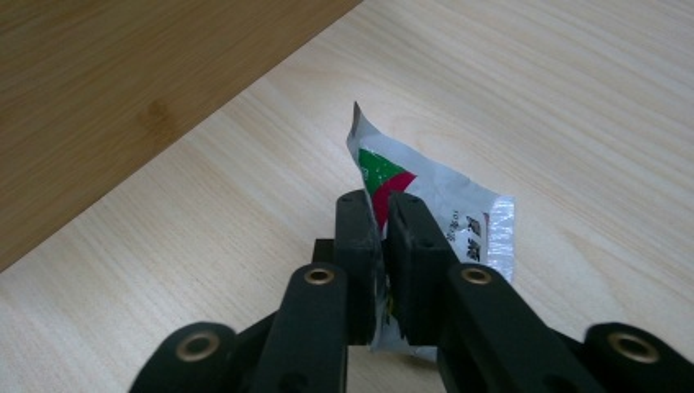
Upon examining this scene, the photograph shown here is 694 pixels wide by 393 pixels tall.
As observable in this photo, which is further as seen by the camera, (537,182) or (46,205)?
(537,182)

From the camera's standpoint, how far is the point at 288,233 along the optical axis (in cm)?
13.6

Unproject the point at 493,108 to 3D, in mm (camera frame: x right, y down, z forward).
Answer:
(68, -40, 164)

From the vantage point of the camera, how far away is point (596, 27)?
0.19 metres

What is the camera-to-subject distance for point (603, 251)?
13.6cm

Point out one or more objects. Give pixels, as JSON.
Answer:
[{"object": "silver tea packet", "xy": [459, 213]}]

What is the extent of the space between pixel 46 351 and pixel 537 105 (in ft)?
0.71

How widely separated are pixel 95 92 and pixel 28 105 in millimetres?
18

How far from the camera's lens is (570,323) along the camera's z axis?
0.406ft

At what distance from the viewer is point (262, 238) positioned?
0.13 meters

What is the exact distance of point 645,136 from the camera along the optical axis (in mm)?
160

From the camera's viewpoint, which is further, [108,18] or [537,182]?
[537,182]

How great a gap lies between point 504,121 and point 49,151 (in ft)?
0.57

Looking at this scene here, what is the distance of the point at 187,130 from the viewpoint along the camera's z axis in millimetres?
152

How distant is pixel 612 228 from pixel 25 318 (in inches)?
8.55

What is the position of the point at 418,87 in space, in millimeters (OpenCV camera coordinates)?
(34, -51, 169)

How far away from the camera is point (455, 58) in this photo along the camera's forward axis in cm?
17.8

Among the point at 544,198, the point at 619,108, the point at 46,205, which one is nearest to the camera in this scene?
the point at 46,205
